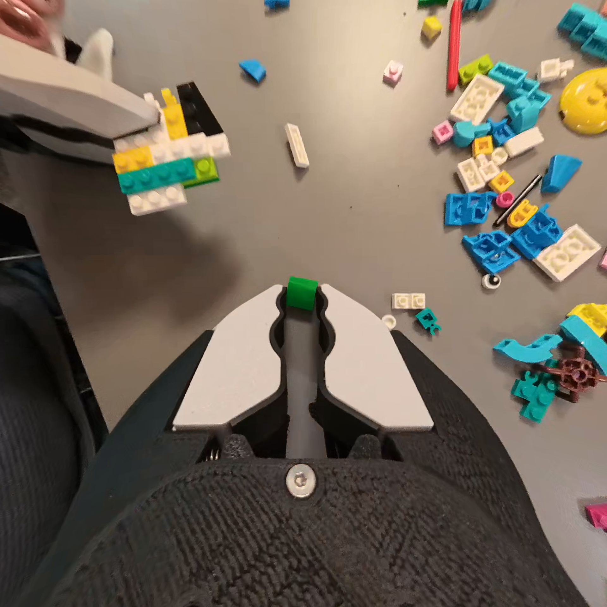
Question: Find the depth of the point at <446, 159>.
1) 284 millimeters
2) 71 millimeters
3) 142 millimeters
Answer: 3) 142 millimeters

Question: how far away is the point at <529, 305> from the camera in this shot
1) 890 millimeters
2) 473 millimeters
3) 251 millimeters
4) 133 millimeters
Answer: 4) 133 millimeters

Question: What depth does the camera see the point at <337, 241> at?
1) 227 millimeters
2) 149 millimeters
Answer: 2) 149 millimeters

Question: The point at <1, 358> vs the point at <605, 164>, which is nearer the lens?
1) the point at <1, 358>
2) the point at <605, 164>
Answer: 2) the point at <605, 164>

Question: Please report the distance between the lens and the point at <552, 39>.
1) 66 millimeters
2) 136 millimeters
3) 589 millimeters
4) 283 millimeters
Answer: 2) 136 millimeters

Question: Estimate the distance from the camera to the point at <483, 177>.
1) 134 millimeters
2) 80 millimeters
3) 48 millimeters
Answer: 1) 134 millimeters

